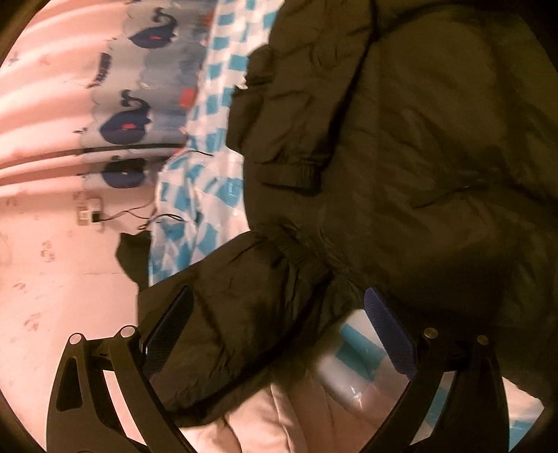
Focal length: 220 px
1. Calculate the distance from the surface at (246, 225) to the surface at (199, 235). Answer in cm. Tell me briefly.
Best guess: 12.7 centimeters.
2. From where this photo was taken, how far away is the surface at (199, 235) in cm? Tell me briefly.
Roughly 43.7 centimeters.
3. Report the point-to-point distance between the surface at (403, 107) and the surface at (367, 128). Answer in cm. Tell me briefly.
Roughly 3.9 centimeters in a straight line.
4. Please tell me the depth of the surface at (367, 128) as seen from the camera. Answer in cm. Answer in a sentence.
The depth is 15.1 centimeters.
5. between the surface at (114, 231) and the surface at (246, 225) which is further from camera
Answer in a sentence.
The surface at (114, 231) is the more distant one.
